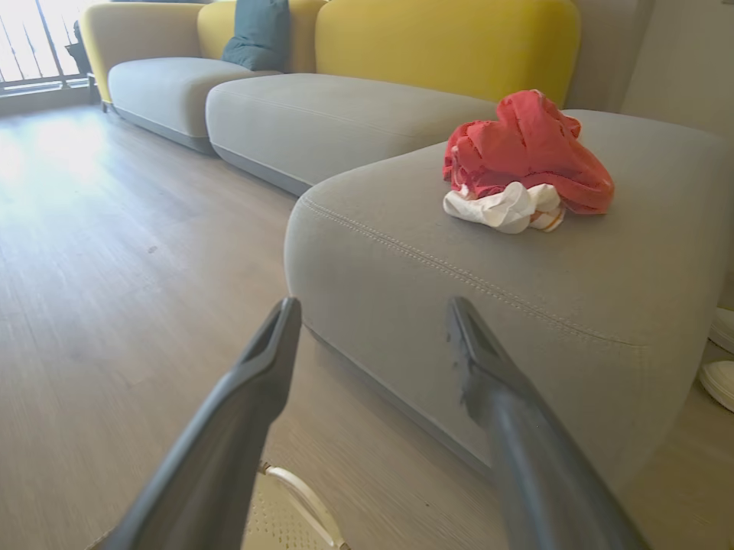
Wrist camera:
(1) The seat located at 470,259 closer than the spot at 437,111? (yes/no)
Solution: yes
